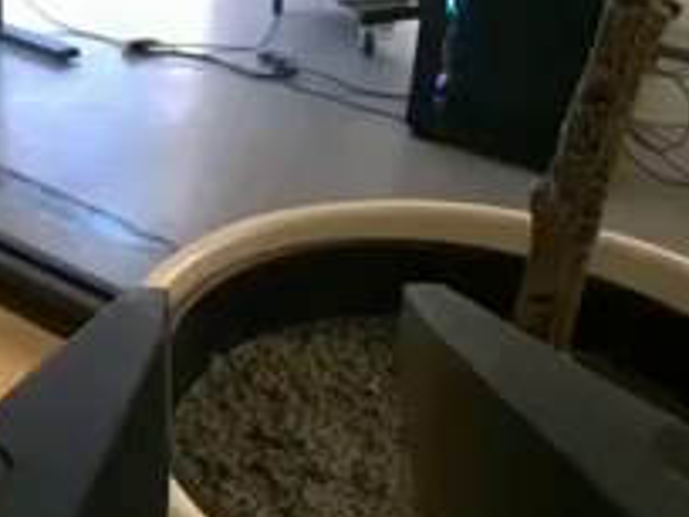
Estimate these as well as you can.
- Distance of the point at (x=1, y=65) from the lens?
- 3.19 m
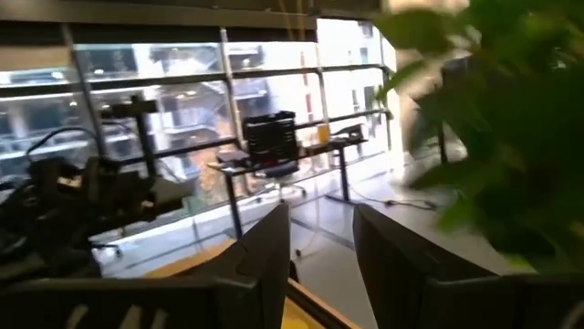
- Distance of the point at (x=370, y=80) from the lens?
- 4.89 m
